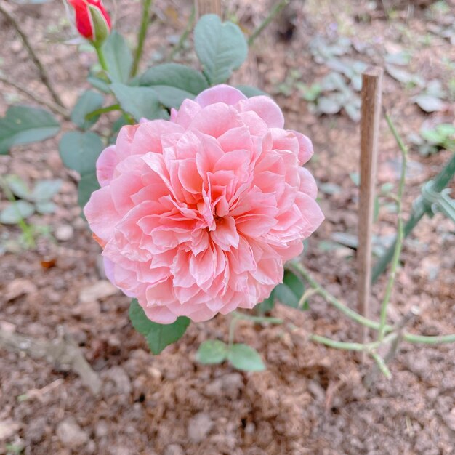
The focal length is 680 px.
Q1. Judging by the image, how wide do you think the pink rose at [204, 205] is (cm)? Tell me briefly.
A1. The pink rose at [204, 205] is roughly 10 cm across.

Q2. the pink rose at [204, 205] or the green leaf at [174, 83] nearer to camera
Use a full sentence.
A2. Of the pink rose at [204, 205] and the green leaf at [174, 83], the lower depth value goes to the pink rose.

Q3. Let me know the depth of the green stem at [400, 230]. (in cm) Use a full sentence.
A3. The green stem at [400, 230] is at a depth of 44 cm.

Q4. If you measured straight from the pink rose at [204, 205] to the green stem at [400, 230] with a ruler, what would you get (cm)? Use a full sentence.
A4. The vector from the pink rose at [204, 205] to the green stem at [400, 230] has a length of 17 cm.

